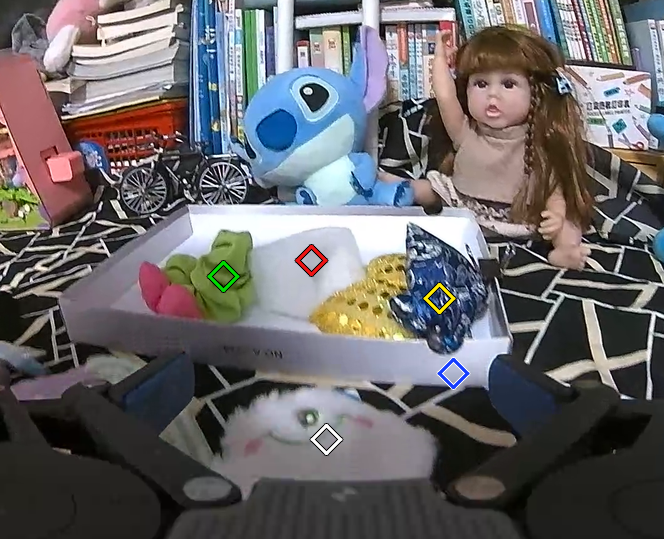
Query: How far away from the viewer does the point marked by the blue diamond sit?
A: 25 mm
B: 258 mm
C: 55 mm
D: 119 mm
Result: B
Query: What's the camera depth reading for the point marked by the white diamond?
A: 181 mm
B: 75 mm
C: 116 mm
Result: A
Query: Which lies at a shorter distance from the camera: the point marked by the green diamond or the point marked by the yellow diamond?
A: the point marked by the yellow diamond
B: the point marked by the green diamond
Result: A
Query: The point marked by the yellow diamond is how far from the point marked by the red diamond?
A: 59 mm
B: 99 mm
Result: B
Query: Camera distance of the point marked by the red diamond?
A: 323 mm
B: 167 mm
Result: A
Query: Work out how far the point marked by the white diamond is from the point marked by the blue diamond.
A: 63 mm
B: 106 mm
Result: B
